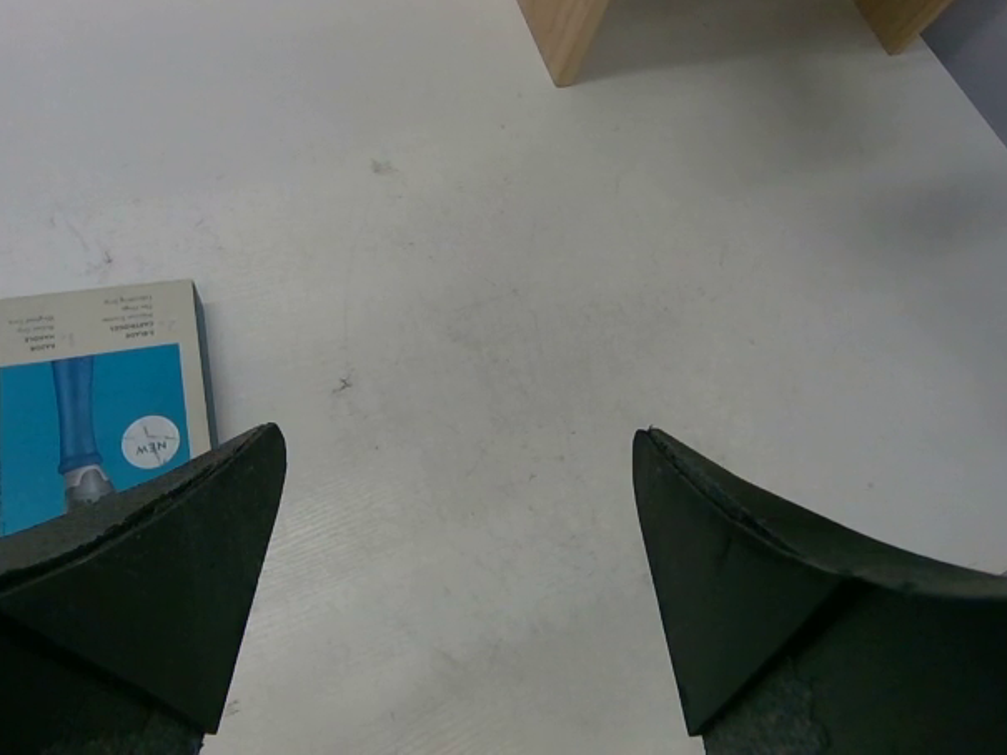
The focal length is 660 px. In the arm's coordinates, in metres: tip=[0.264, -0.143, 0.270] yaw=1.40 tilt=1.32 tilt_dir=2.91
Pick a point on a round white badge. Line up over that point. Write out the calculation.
Round white badge: pixel (150, 438)
Spot straight below the gripper: (379, 570)
Error right in the picture ~ -0.128 m
Error up in the picture ~ 0.057 m
Picture right, in the arm's axes = (cos(yaw), sin(yaw)) = (cos(1.40), sin(1.40)) = (0.170, 0.985)
Picture up, in the arm's axes = (-sin(yaw), cos(yaw)) = (-0.985, 0.170)
Move = error right * picture right + error up * picture up = -0.128 * (0.170, 0.985) + 0.057 * (-0.985, 0.170) = (-0.078, -0.116) m
New position = tip + move = (0.264, -0.143) + (-0.078, -0.116) = (0.186, -0.259) m
Length of the move = sqrt((-0.078)**2 + (-0.116)**2) = 0.140 m
Lined up already (within 0.02 m)? 0.140 >= 0.02, so no
